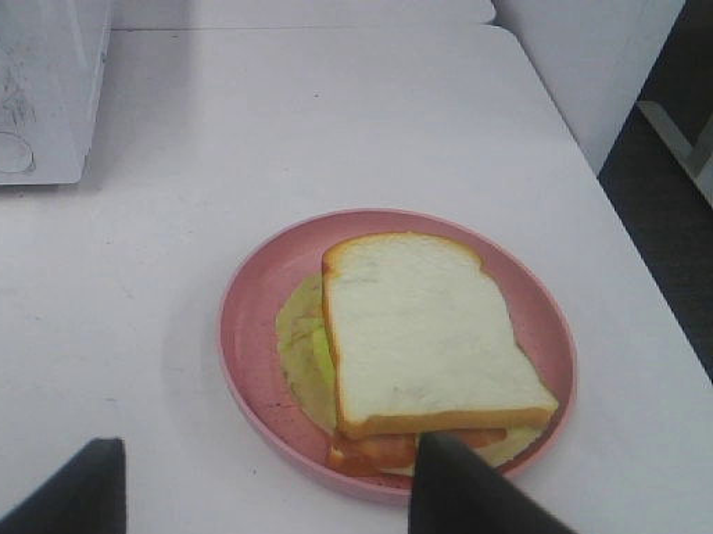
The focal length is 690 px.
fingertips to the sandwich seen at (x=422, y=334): 270 millimetres
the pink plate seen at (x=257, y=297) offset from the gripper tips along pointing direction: 316 millimetres
